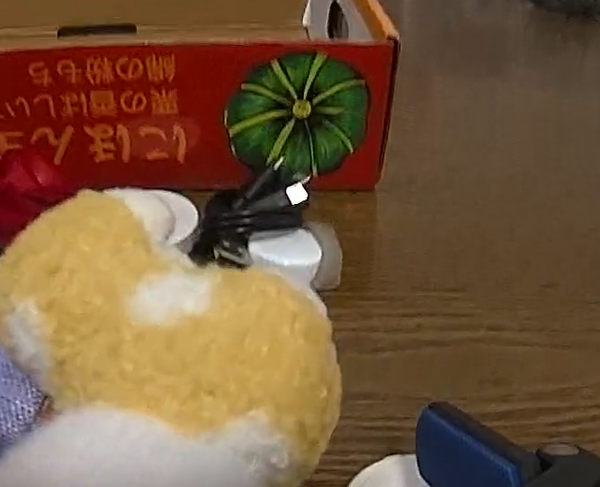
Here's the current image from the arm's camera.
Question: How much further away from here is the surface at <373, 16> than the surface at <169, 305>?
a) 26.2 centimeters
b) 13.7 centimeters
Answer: b

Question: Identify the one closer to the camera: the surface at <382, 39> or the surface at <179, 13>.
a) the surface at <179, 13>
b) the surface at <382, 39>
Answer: b

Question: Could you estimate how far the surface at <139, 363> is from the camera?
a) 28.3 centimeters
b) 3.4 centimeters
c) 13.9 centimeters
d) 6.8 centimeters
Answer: c

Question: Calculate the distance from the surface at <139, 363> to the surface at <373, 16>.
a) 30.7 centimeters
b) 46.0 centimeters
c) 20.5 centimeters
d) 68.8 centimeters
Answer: c

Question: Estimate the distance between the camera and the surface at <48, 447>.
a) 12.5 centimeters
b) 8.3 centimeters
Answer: a

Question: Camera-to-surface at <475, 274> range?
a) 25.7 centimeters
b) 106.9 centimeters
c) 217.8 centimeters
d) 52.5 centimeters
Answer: a

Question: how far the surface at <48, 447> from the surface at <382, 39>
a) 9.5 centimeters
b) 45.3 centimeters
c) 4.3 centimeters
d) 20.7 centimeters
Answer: d

